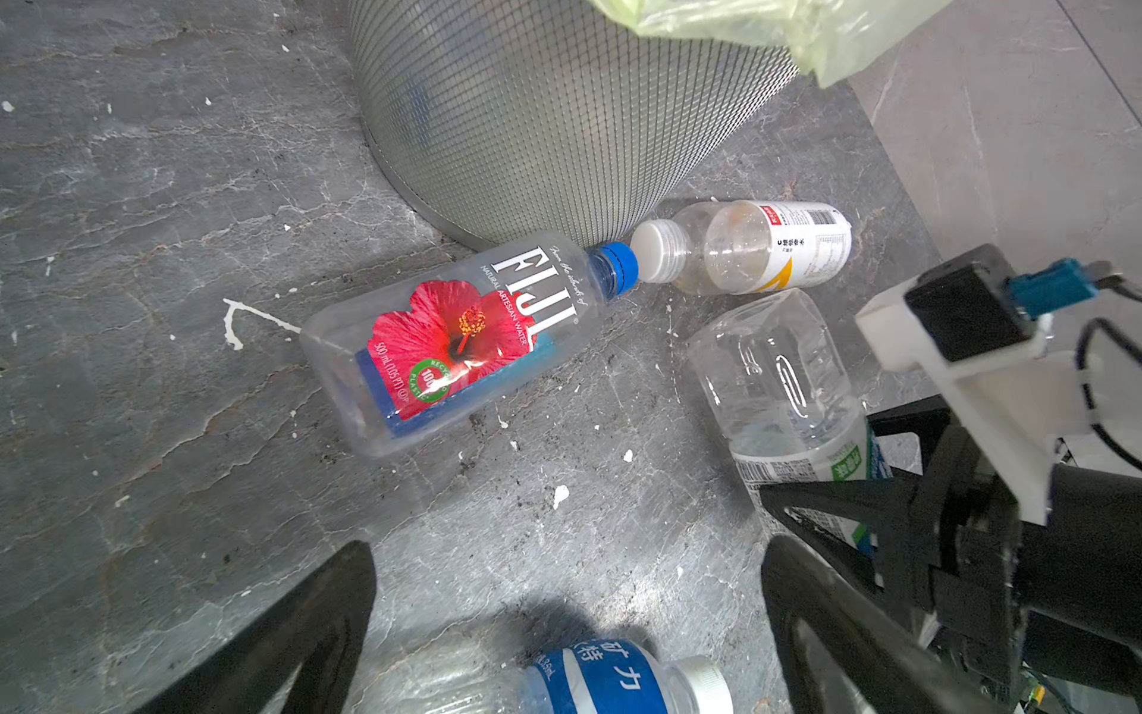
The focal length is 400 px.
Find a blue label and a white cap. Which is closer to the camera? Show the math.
Blue label: at (596, 675), depth ≈ 16.7 cm
White cap: at (660, 244), depth ≈ 26.1 cm
Compare the depths: 16.7 < 26.1
Closer: blue label
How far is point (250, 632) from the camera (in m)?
0.070
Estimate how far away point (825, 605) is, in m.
0.071
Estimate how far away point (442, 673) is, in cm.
18.5
